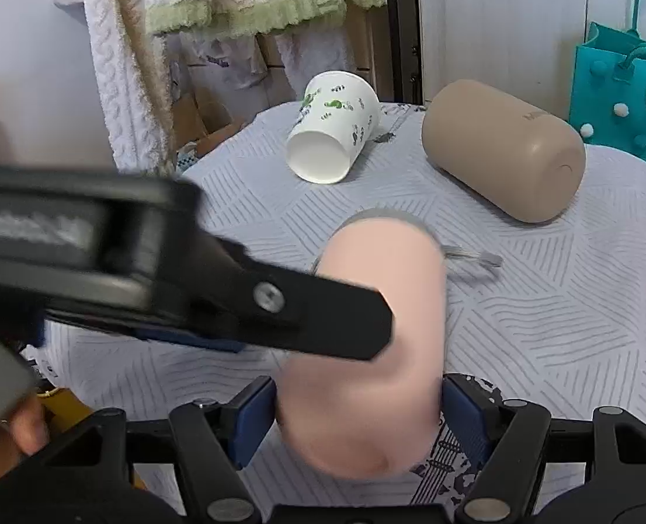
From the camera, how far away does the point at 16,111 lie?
100.7 cm

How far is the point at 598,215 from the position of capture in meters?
0.27

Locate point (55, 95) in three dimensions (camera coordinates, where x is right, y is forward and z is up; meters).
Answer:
(-0.847, 1.105, 0.529)

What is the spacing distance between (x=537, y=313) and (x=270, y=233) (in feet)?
0.58

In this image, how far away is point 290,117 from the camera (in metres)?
0.44

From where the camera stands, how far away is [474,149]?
0.27m

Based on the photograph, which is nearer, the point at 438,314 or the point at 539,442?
the point at 539,442

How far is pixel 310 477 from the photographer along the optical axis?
164 millimetres

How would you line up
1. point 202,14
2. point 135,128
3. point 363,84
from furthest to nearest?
point 135,128
point 202,14
point 363,84

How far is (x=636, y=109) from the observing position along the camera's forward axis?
0.55 metres

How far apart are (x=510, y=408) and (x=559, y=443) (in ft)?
0.05

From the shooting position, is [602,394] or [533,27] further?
[533,27]

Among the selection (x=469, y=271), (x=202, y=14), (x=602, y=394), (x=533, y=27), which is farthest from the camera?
(x=533, y=27)

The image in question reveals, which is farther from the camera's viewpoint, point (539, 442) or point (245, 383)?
point (245, 383)

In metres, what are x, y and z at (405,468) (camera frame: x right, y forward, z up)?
(0.024, 0.118, -0.062)

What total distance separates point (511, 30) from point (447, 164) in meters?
0.66

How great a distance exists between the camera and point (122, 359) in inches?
8.87

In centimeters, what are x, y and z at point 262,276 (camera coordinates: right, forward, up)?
(-1.2, 8.7, -0.3)

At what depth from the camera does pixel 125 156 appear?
33.88 inches

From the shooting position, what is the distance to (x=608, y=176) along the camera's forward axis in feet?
0.99

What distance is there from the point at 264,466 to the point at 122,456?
11.4 cm

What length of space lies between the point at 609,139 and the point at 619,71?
0.441 feet

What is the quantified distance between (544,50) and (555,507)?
91.6 centimetres
